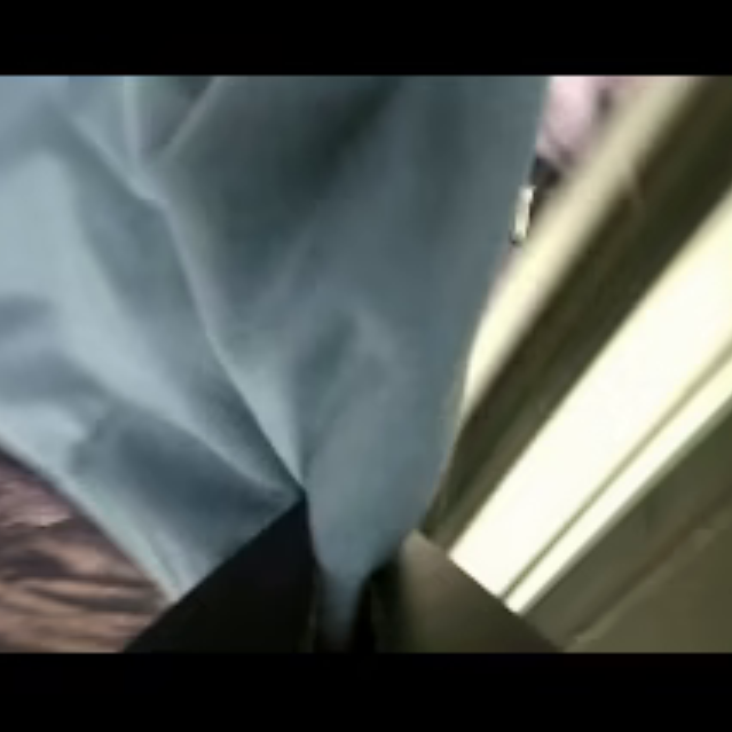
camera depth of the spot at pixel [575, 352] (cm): 28.1
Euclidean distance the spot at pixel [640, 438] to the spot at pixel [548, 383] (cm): 4.3
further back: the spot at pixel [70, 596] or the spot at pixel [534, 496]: spot at pixel [70, 596]
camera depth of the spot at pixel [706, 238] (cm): 25.0
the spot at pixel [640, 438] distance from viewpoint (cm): 30.0
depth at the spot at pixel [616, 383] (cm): 28.6
